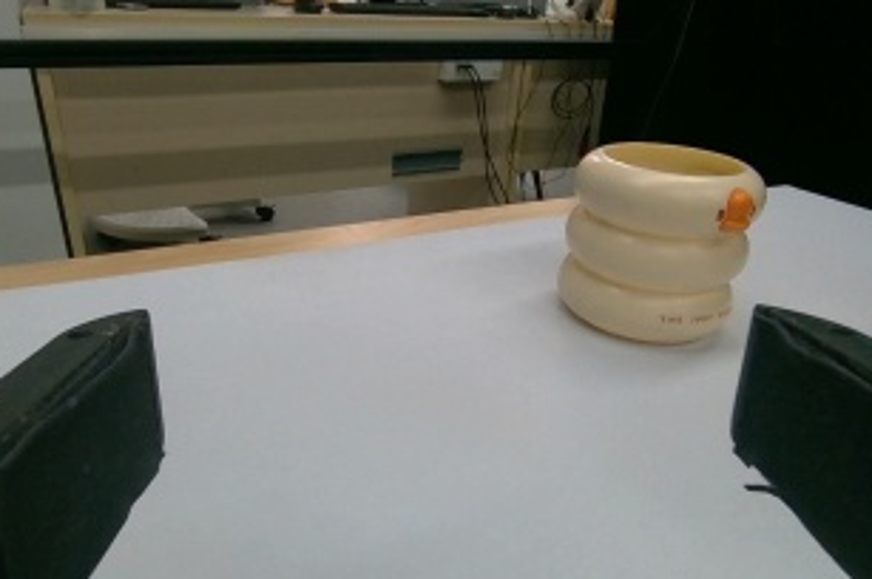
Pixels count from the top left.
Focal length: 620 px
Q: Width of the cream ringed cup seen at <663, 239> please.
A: Approximately 100 mm
